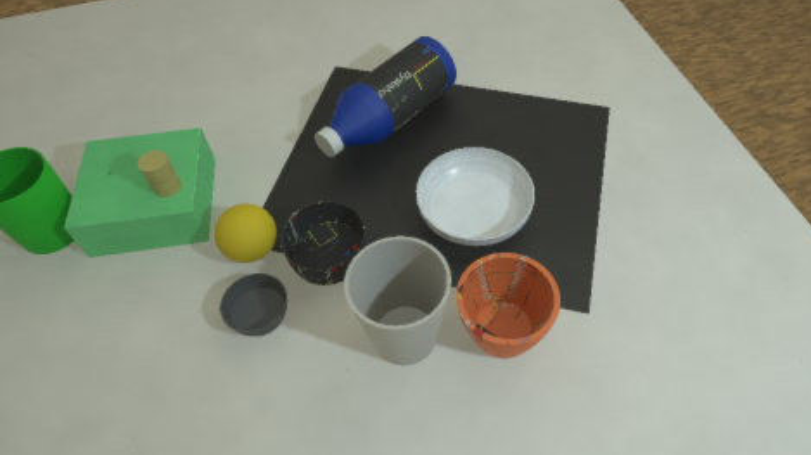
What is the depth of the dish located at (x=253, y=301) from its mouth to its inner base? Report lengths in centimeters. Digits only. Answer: 1.7
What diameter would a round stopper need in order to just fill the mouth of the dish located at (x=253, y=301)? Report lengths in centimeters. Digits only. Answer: 5.6
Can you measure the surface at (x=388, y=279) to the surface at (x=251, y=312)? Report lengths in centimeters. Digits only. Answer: 13.5
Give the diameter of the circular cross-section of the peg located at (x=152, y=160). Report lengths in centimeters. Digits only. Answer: 2.6
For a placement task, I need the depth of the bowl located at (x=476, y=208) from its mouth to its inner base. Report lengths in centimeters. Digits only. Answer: 2.6
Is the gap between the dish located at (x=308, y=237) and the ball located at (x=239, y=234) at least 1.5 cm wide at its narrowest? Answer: No
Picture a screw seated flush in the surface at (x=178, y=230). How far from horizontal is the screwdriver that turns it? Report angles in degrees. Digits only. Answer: 0
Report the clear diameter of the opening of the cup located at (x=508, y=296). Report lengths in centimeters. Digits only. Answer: 7.5
